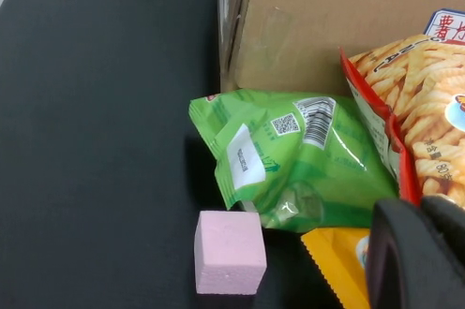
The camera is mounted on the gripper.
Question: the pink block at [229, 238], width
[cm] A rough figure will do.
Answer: approximately 4 centimetres

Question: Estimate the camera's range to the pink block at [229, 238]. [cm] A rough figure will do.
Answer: approximately 29 centimetres

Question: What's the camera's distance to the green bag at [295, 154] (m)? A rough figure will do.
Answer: approximately 0.31 metres

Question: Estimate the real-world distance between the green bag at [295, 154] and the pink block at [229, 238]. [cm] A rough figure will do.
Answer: approximately 6 centimetres

